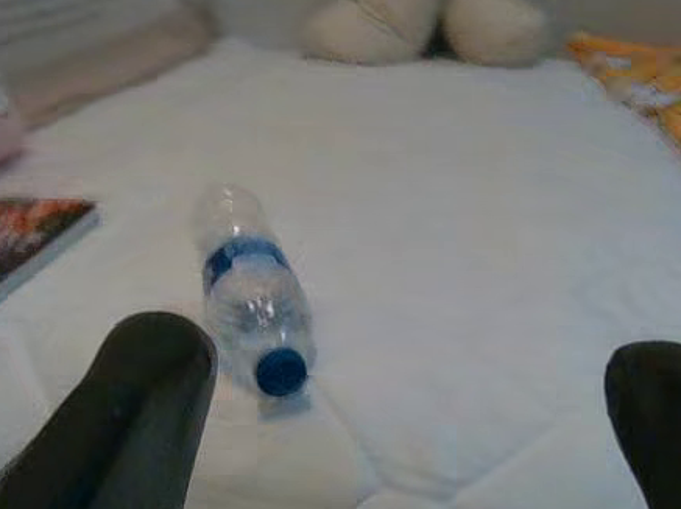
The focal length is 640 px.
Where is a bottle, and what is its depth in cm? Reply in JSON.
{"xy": [248, 287], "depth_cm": 38.9}
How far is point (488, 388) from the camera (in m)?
0.379
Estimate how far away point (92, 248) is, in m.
0.519
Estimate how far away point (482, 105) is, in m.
0.947
